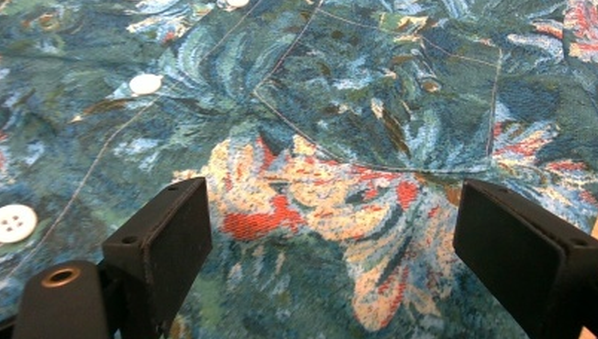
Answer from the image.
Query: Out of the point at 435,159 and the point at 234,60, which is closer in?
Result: The point at 435,159
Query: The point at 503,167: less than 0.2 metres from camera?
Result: Yes
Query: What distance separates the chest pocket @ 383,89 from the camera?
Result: 0.154 metres
